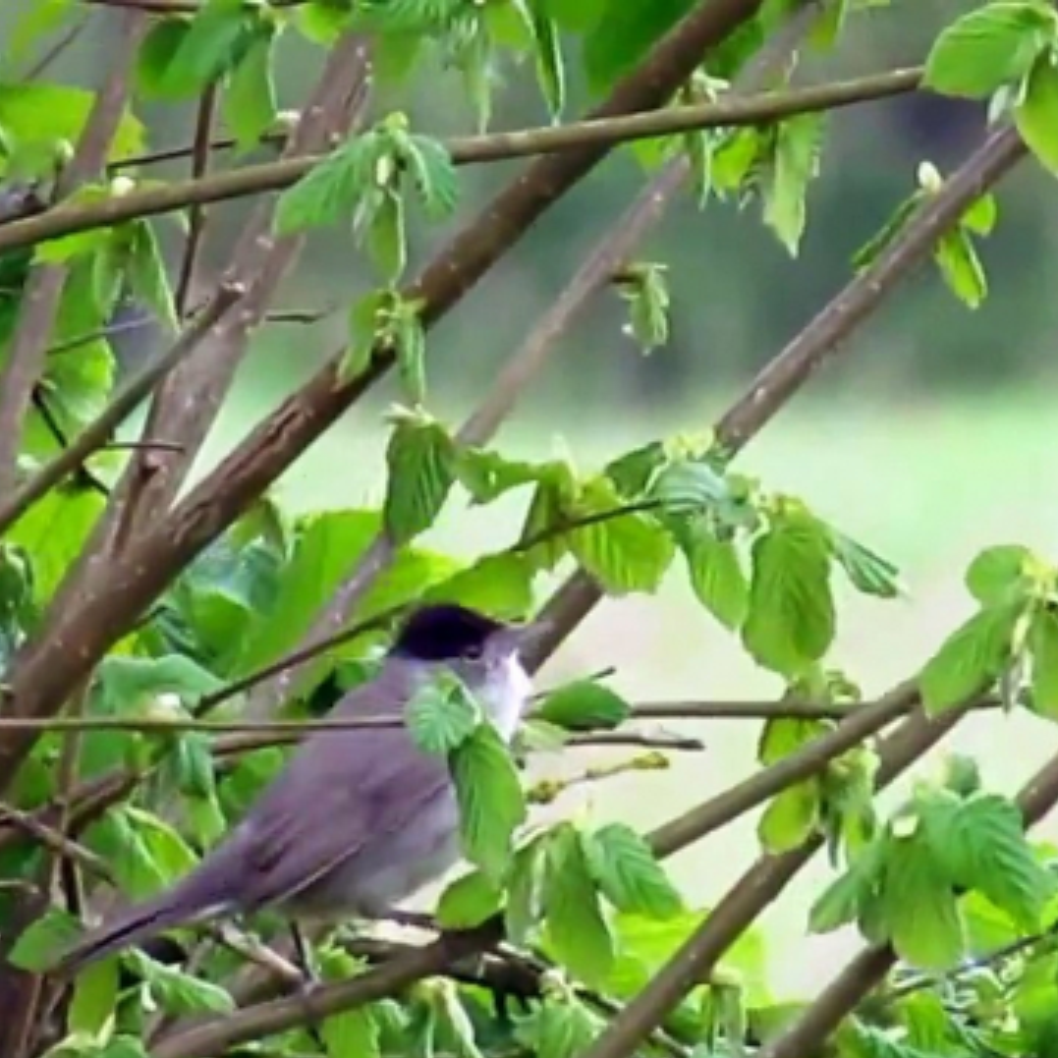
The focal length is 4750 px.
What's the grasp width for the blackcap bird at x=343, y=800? 0.05 m
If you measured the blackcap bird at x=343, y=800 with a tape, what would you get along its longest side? 0.14 m
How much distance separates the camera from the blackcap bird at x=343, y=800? 1.24 m
